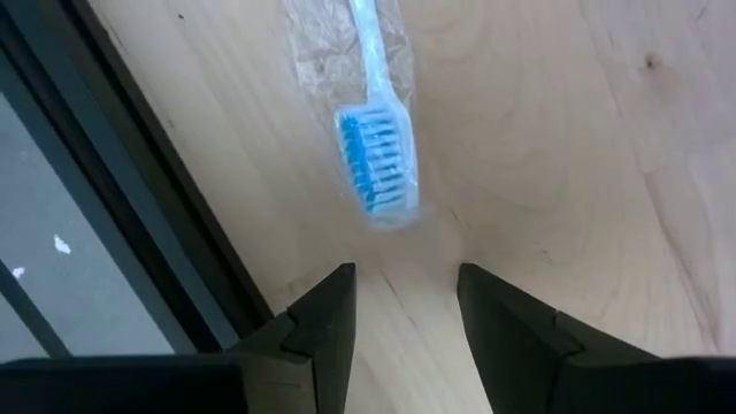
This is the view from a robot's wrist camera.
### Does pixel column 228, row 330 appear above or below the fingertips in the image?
Below.

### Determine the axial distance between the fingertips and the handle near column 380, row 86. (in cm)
About 0.7 cm.

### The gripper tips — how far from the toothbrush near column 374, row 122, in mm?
About 45 mm.

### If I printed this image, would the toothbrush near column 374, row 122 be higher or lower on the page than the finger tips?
Higher.

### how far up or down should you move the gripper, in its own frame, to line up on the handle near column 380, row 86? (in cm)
Up 5.3 cm.

